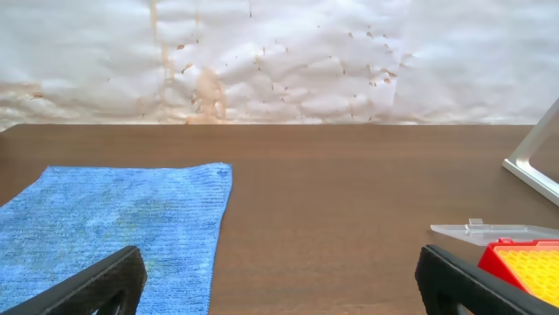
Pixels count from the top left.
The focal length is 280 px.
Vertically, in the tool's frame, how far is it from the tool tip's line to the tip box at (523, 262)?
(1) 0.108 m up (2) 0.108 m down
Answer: 2
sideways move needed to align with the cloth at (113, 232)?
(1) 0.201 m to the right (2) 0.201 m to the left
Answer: 2
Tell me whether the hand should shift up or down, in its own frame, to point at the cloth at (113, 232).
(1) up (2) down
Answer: 2
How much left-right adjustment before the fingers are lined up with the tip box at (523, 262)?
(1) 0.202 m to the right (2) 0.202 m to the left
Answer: 1
